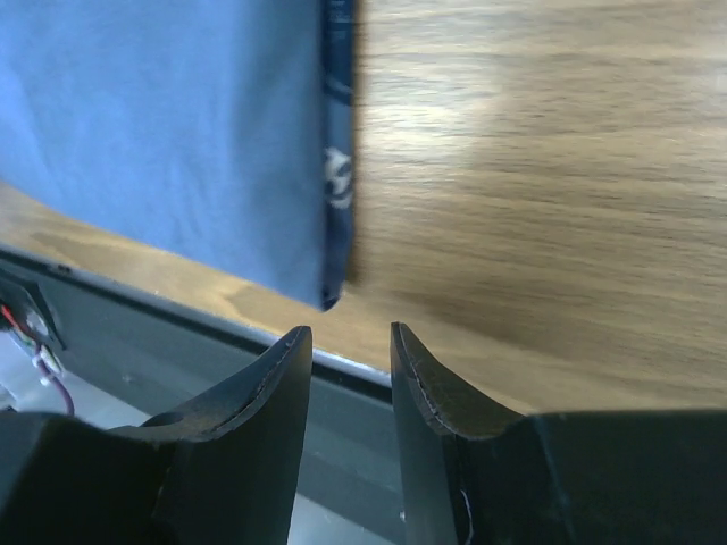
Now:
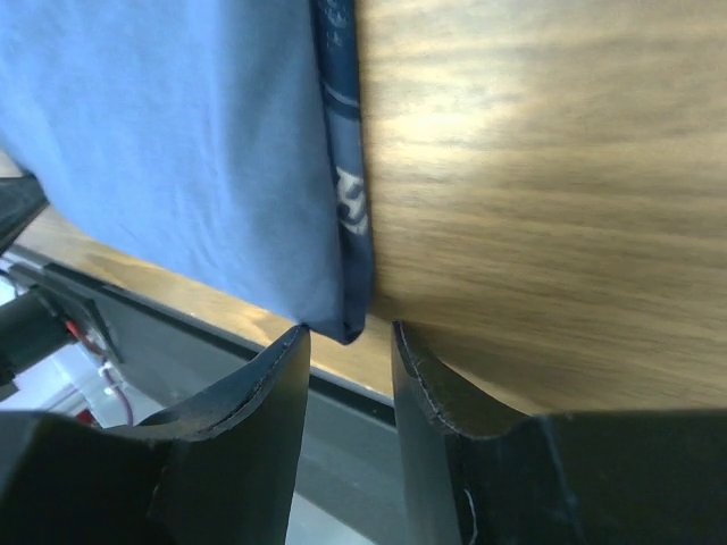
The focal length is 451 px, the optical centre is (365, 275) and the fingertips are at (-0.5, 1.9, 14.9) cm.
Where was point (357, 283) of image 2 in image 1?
[337, 254]
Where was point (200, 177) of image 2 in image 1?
[199, 151]
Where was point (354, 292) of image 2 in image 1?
[333, 262]
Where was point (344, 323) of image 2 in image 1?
[323, 291]
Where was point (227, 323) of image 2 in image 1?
[194, 300]
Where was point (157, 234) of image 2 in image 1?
[141, 206]
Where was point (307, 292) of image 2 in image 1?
[292, 260]
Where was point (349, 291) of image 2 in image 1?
[329, 262]
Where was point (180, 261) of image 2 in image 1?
[161, 233]
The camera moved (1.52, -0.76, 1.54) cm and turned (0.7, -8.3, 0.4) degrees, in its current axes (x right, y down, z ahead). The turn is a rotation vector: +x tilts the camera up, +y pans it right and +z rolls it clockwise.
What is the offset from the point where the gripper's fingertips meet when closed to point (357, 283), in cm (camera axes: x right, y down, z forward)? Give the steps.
Same point in image 1: (337, 254)
Lens distortion: small
With the camera's turn undone = (337, 254) rotated by (-0.7, 8.3, -0.4) degrees = (402, 259)
Disparity in x = 402 - 357 = 45 px
Pixels from centre = 402 - 365 = 37 px
Depth = (focal length * move right - pixels from centre * move ahead) / disparity = (451 * 1.52 - 37 * 1.54) / 45 = (685.52 - 56.98) / 45 = 628.54 / 45 = 14.0 cm
Right of the camera = (x - centre x) * depth / focal length = (357 - 365) * 14.0 / 451 = -0.2 cm
Down from the camera = (y - centre y) * depth / focal length = (283 - 275) * 14.0 / 451 = 0.2 cm
From the fingertips = (right, down, depth) - fingertips = (-0.2, 0.2, 14.0) - (-0.5, 1.9, 14.9) = (0.3, -1.7, -0.9) cm
If I closed now, would that point be between the fingertips? maybe
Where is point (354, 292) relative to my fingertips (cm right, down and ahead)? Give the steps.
Same point in image 1: (333, 262)
Lens distortion: small
With the camera's turn undone = (333, 262) rotated by (-0.7, 8.3, -0.4) degrees = (398, 268)
Disparity in x = 398 - 354 = 44 px
Pixels from centre = 398 - 365 = 33 px
Depth = (focal length * move right - pixels from centre * move ahead) / disparity = (451 * 1.52 - 33 * 1.54) / 44 = (685.52 - 50.82) / 44 = 634.7 / 44 = 14.4 cm
Right of the camera = (x - centre x) * depth / focal length = (354 - 365) * 14.4 / 451 = -0.4 cm
Down from the camera = (y - centre y) * depth / focal length = (292 - 275) * 14.4 / 451 = 0.5 cm
From the fingertips = (right, down, depth) - fingertips = (-0.4, 0.5, 14.4) - (-0.5, 1.9, 14.9) = (0.1, -1.4, -0.5) cm
If I closed now, would that point be between the fingertips? maybe
